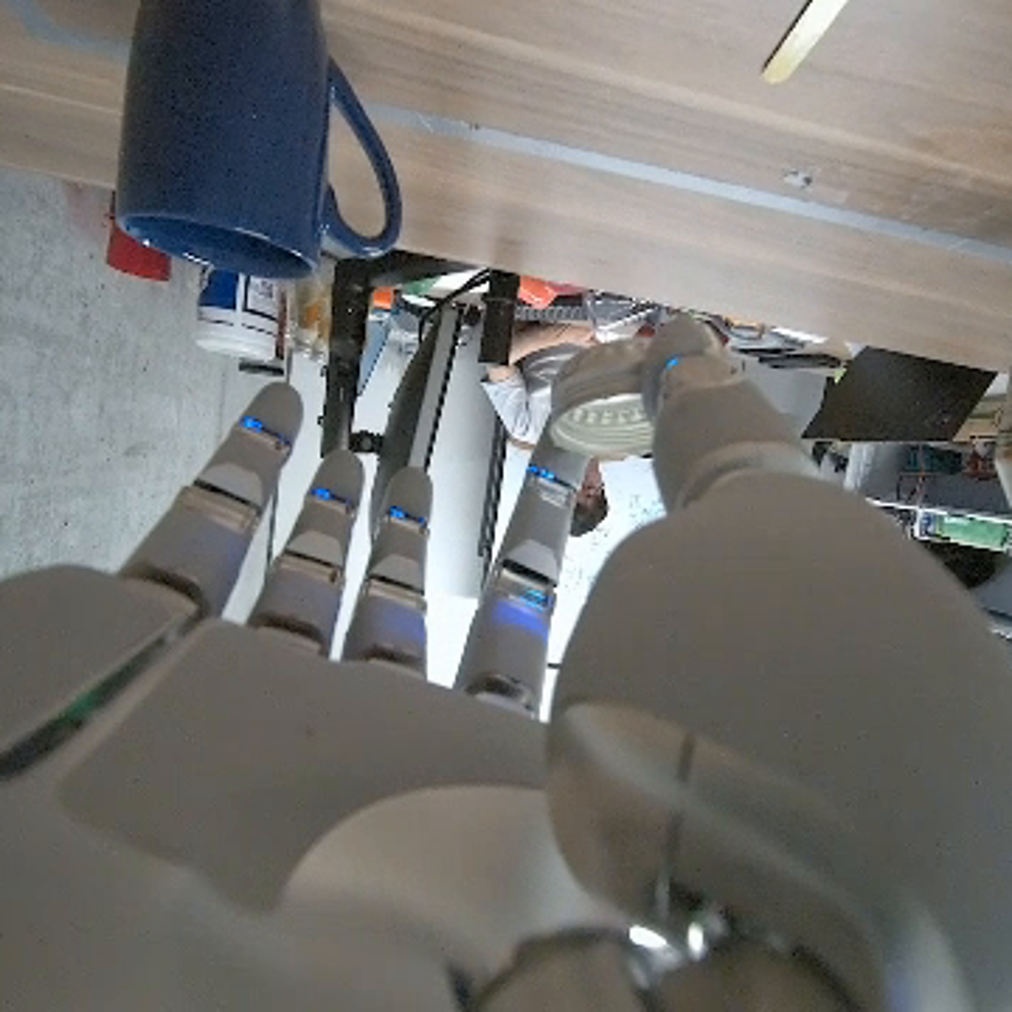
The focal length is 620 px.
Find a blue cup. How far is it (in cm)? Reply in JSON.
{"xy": [231, 139], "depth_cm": 24.3}
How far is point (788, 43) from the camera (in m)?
0.253
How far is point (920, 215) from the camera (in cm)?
37.9
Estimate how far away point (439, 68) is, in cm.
30.8
